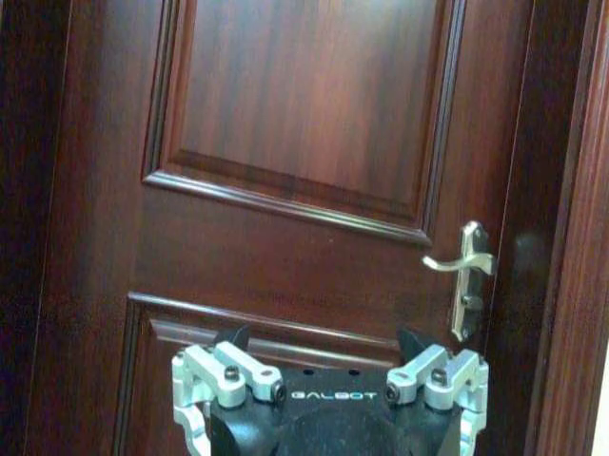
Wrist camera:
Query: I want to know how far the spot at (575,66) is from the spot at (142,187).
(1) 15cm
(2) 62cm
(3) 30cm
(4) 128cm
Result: 2
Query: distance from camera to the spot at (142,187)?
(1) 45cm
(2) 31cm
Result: 1
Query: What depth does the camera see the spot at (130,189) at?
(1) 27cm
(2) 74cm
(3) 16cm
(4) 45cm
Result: 4
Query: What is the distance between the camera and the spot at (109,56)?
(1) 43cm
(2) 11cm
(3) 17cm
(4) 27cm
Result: 1
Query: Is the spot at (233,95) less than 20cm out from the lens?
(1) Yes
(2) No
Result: 2
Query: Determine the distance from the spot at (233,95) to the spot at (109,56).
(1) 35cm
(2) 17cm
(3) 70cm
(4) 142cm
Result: 2
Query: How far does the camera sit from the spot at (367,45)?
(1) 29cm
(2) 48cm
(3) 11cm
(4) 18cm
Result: 2
